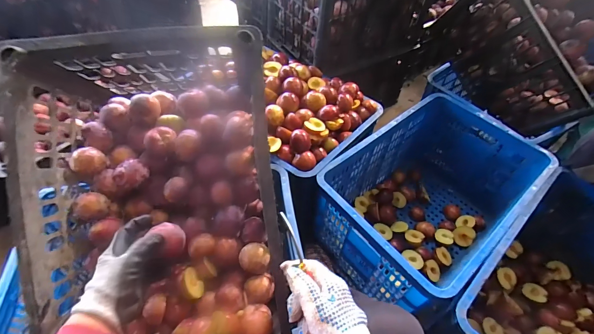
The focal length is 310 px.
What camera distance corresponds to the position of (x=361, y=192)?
1.02 metres

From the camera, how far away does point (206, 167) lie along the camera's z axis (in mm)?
577

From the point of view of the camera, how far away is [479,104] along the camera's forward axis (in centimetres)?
101.6

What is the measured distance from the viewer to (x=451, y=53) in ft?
3.36

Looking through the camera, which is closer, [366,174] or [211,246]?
[211,246]

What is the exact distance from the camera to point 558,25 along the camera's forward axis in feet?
3.12

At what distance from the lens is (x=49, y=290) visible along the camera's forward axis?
43.9 cm

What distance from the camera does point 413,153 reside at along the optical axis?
3.284ft

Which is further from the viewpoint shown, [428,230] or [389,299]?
[428,230]

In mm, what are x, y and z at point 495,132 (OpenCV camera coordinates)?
(569, -98, 888)

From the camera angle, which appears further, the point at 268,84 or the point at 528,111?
the point at 528,111

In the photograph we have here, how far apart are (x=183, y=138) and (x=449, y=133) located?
0.84m

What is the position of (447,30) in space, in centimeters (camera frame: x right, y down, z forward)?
(48.8, -44.1, 100.1)

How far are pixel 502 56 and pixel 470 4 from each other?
182mm

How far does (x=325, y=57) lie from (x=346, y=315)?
0.77m

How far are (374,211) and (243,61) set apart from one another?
2.033 ft

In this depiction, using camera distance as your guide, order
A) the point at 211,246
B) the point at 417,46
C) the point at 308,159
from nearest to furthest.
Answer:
the point at 211,246
the point at 308,159
the point at 417,46

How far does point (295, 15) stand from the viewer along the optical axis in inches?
38.02

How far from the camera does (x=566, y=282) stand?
0.90m

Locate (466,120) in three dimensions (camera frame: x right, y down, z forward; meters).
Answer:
(0.519, -0.141, 0.946)

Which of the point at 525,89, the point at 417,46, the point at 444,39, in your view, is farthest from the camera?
the point at 417,46

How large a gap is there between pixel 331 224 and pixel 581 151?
603 millimetres

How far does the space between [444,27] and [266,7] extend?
61.3cm
